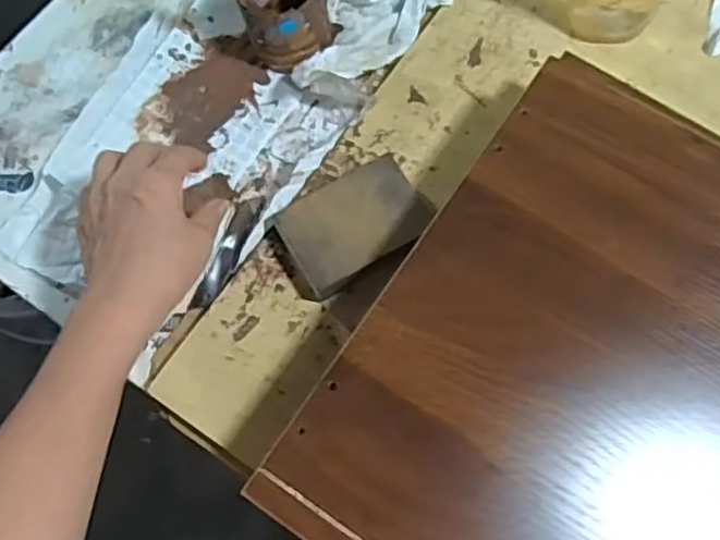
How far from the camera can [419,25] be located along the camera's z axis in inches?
23.28

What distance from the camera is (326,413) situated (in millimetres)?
406

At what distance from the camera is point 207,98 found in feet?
1.91

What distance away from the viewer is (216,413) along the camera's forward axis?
0.48m

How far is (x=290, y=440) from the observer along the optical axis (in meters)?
0.40

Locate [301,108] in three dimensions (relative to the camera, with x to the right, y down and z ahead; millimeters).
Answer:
(-49, -133, 581)

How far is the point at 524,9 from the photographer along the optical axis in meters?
0.59

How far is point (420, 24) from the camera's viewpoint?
1.939 ft

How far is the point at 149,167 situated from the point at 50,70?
0.23 metres

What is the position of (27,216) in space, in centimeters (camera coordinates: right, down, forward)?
(-26.1, -4.2, 54.5)

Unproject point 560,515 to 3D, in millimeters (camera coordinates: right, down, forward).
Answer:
(113, 139, 390)

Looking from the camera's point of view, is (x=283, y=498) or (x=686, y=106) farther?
(x=686, y=106)

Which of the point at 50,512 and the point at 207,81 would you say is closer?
the point at 50,512

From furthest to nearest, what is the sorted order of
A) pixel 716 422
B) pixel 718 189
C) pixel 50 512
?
pixel 718 189 > pixel 716 422 > pixel 50 512

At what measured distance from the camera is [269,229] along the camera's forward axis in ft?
1.72

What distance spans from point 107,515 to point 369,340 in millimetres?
991

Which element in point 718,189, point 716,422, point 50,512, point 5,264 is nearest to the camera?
point 50,512

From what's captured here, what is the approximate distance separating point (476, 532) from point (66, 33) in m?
0.53

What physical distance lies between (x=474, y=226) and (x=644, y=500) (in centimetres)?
18.7

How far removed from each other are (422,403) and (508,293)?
0.09m

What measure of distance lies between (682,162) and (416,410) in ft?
0.79

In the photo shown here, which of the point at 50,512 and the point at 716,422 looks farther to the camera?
the point at 716,422

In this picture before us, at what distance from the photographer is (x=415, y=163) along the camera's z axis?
0.55 m
